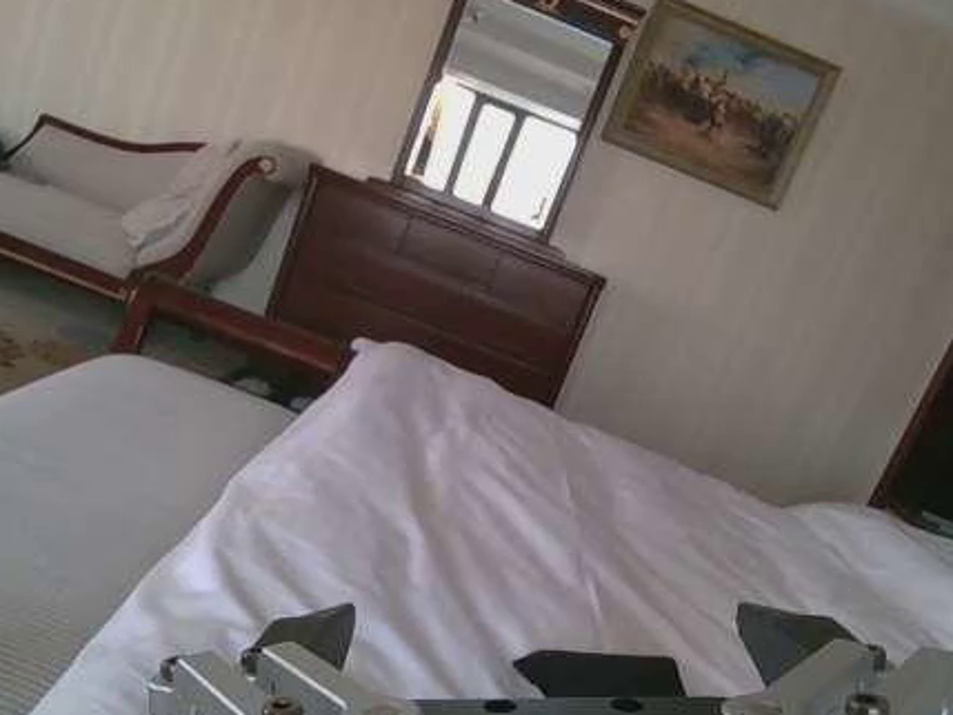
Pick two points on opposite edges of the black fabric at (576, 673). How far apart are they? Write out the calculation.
Real span ≈ 13.5 cm
Opposite edges: (520, 673), (678, 673)
Apparent span = 678 - 520 = 158 px
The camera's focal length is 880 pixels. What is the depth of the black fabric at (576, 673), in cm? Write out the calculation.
Distance = focal length · real span / apparent span = 880 · 13.5 / 158 = 75.2 cm
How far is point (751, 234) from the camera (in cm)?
366.1
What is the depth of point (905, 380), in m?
3.80
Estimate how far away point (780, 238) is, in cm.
366.6
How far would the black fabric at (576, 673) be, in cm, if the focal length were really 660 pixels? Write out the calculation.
Distance = focal length · real span / apparent span = 660 · 13.5 / 158 = 56.4 cm
